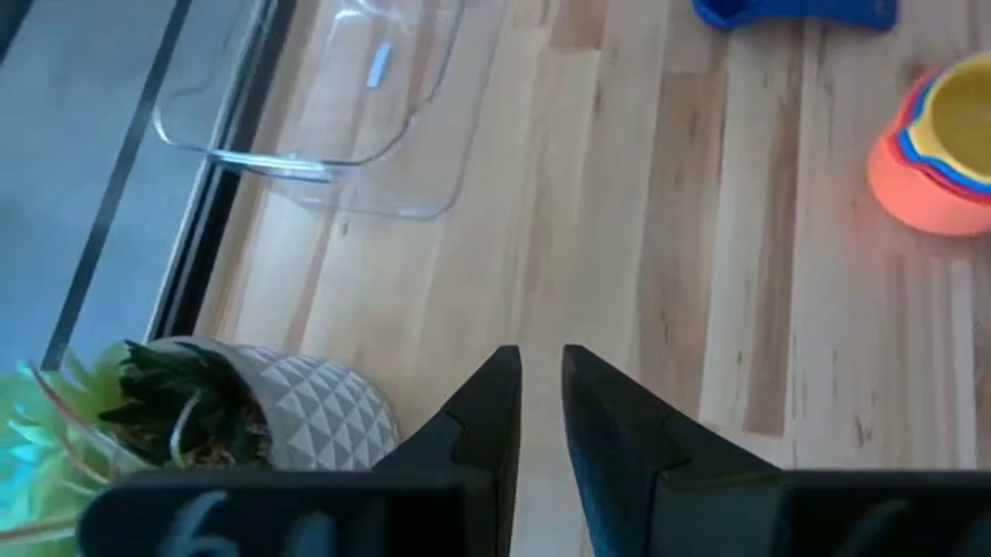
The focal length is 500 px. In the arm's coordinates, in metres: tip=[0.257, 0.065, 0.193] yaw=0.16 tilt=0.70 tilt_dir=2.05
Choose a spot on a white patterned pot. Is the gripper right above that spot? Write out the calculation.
White patterned pot: pixel (329, 412)
Spot straight below the gripper: (604, 416)
Error right in the picture ≈ -0.129 m
Error up in the picture ≈ 0.000 m
Picture right, in the arm's axes = (cos(yaw), sin(yaw)) = (cos(0.16), sin(0.16)) = (0.987, 0.159)
Picture up, in the arm's axes = (-sin(yaw), cos(yaw)) = (-0.159, 0.987)
Move = error right * picture right + error up * picture up = -0.129 * (0.987, 0.159) + 0.000 * (-0.159, 0.987) = (-0.127, -0.021) m
Goal = tip + move = (0.257, 0.065) + (-0.127, -0.021) = (0.130, 0.044) m
Length of the move = sqrt((-0.127)^2 + (-0.021)^2) = 0.129 m
Lined up (within 0.02 m)? 0.129 >= 0.02, so no
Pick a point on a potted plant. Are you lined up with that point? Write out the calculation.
Potted plant: pixel (281, 418)
Spot straight below the gripper: (604, 416)
Error right in the picture ≈ -0.128 m
Error up in the picture ≈ -0.006 m
Picture right, in the arm's axes = (cos(yaw), sin(yaw)) = (cos(0.16), sin(0.16)) = (0.987, 0.159)
Picture up, in the arm's axes = (-sin(yaw), cos(yaw)) = (-0.159, 0.987)
Move = error right * picture right + error up * picture up = -0.128 * (0.987, 0.159) + (-0.006) * (-0.159, 0.987) = (-0.125, -0.026) m
Goal = tip + move = (0.257, 0.065) + (-0.125, -0.026) = (0.132, 0.039) m
Length of the move = sqrt((-0.125)^2 + (-0.026)^2) = 0.128 m
Lined up (within 0.02 m)? 0.128 >= 0.02, so no
